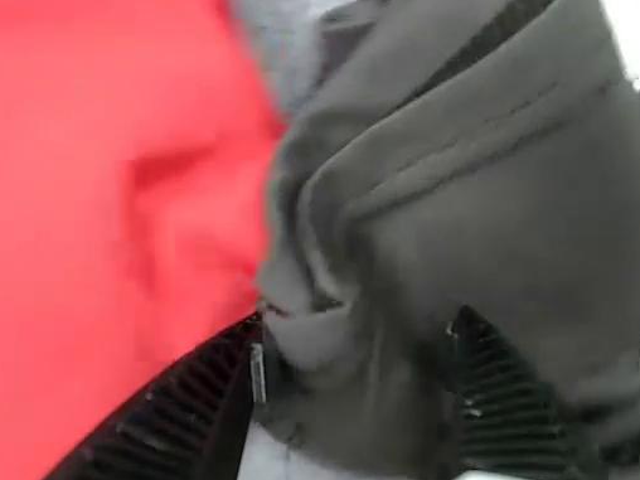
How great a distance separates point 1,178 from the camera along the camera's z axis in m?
0.161

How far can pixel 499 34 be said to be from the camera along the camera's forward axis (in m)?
0.134

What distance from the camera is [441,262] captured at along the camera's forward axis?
14.1 centimetres

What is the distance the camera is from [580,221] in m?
0.140

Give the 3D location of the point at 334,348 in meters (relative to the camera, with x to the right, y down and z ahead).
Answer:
(0.003, 0.026, 0.137)

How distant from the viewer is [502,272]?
0.468ft

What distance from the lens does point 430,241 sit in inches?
5.53

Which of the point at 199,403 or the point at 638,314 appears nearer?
the point at 199,403

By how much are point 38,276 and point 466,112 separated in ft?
0.389

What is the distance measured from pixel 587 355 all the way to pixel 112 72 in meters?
0.148

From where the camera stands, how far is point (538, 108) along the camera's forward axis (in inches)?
5.26

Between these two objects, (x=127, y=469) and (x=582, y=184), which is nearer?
(x=127, y=469)

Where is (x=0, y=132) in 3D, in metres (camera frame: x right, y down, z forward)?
(-0.091, -0.030, 0.160)

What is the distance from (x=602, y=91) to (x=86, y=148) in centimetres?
13.3

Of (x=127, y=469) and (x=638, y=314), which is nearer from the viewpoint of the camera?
(x=127, y=469)

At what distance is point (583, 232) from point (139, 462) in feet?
0.364

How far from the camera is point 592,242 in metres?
0.140

